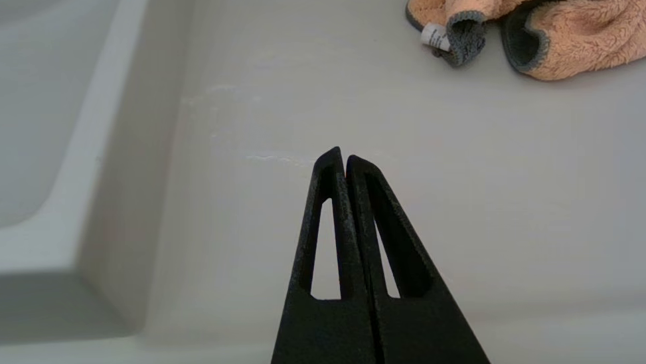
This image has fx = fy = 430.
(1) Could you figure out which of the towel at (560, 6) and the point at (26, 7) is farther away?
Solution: point at (26, 7)
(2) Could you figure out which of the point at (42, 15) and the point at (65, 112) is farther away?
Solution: point at (42, 15)
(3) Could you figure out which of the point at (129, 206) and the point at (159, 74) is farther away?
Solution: point at (159, 74)
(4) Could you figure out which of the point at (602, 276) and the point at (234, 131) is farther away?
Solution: point at (234, 131)
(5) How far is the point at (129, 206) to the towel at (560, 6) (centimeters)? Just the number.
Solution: 26.3
